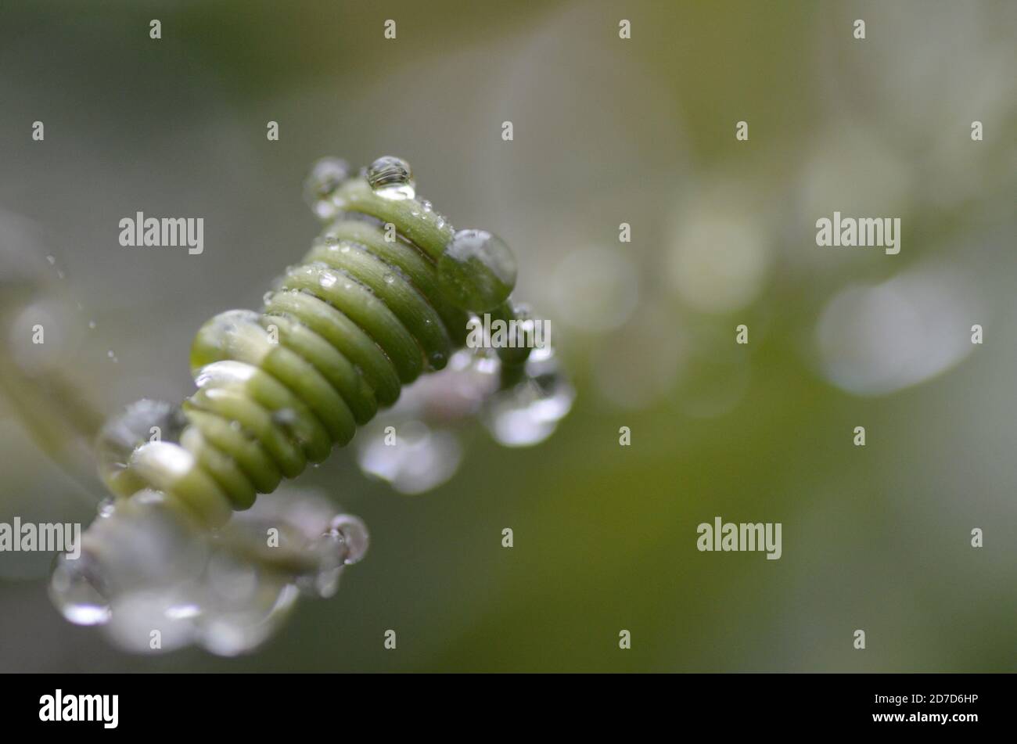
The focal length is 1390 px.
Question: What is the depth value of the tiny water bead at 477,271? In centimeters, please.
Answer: 3.1cm

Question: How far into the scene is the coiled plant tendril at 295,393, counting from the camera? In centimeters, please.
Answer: 3.1cm

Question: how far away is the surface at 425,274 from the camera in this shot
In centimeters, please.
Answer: 3.2cm

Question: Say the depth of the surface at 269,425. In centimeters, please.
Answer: 3.0cm

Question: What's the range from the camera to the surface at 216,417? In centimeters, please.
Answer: 3.1cm

